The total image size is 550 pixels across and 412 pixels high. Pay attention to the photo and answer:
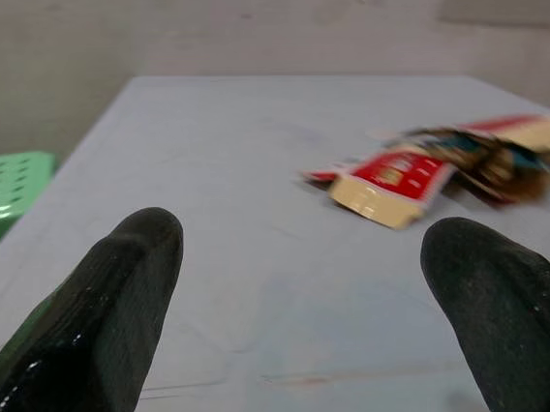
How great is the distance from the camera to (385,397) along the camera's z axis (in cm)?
19.2

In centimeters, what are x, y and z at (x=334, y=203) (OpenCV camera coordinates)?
(5.3, -0.2, 35.1)

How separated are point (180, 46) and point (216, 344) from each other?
2.534 feet

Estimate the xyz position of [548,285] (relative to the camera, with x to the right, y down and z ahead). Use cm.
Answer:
(4.6, 1.3, 6.6)

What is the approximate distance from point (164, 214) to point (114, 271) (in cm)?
3.1

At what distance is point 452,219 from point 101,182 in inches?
14.07

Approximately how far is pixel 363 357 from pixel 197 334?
0.092 m

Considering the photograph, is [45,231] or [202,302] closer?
[202,302]

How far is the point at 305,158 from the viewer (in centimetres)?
43.8

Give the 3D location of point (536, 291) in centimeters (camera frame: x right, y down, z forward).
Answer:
(4.4, 1.4, 6.6)

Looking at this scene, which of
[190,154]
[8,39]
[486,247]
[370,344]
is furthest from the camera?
[8,39]

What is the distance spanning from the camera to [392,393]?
195 mm

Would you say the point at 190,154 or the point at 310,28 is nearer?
the point at 190,154

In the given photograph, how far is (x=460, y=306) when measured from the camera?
0.088 metres

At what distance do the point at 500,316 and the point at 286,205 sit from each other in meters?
0.276

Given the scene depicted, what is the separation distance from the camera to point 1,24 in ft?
2.663

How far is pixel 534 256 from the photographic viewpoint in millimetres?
74

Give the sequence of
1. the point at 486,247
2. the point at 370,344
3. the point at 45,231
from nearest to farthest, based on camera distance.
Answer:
the point at 486,247 → the point at 370,344 → the point at 45,231

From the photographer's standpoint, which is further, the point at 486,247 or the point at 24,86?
the point at 24,86

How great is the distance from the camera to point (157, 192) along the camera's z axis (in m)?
0.363

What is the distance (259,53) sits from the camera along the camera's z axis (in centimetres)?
85.3

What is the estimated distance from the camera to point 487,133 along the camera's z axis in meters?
0.363

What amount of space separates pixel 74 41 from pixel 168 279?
91.6 centimetres
